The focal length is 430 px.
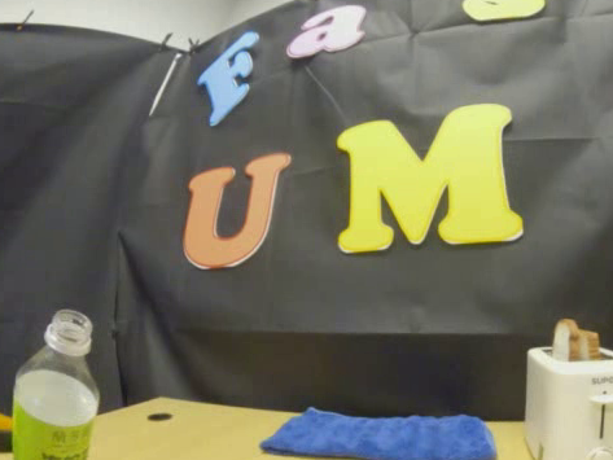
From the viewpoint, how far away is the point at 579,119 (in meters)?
0.614

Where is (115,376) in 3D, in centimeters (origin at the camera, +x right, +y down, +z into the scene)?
(-61.1, 44.1, 110.2)

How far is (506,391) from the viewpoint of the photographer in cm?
58.4

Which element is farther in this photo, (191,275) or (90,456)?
(191,275)

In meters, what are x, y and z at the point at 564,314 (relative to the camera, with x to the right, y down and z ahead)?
(0.411, 0.139, 0.558)

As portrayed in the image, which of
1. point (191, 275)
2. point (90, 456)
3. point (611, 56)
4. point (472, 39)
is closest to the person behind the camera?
point (90, 456)

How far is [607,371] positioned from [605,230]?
313 millimetres

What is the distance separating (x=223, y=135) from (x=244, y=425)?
85.9 centimetres

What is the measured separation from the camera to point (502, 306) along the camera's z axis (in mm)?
620

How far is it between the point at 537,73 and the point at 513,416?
764 millimetres

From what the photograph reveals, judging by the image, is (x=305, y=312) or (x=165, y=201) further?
(x=165, y=201)

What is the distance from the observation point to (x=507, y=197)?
0.665m

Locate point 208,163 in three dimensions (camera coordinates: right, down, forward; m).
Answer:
(-0.287, -0.223, 1.157)

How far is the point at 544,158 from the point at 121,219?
1.186 m

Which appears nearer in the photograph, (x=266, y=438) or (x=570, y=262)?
(x=570, y=262)

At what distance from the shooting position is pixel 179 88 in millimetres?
1394

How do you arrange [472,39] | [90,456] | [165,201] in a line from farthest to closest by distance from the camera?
[165,201], [472,39], [90,456]

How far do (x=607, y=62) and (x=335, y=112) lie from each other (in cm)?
60.2

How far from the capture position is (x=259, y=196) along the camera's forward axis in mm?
998

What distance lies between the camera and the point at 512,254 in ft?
2.084

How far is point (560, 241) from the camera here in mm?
587

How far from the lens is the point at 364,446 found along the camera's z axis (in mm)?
514

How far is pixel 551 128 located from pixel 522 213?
0.198 meters
